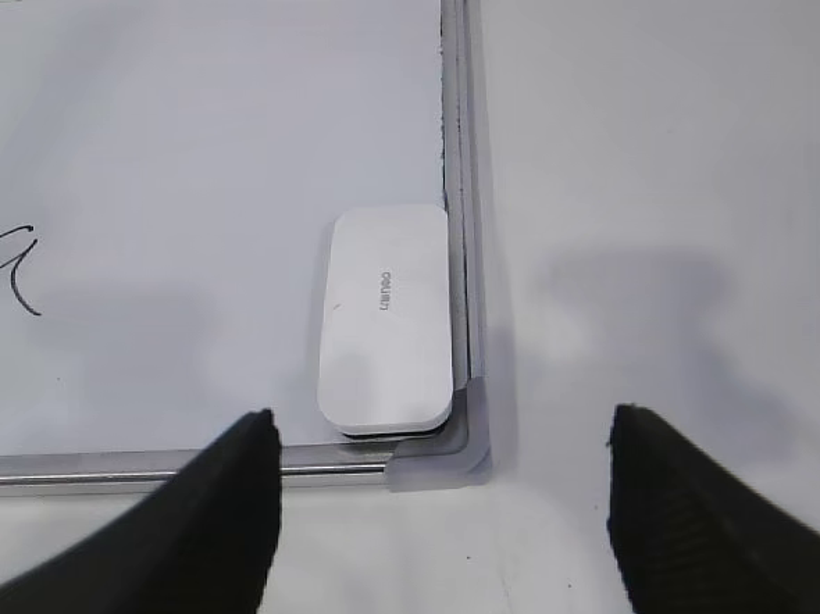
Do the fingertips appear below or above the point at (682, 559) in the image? above
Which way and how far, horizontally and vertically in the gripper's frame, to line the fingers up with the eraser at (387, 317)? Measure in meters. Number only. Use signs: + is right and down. -0.022, 0.063
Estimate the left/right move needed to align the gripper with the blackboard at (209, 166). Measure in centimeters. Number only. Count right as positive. -14.4
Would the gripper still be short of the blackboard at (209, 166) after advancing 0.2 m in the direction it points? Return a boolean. true
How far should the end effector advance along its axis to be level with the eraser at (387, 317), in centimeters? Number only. 19.1
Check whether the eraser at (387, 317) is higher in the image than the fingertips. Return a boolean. true
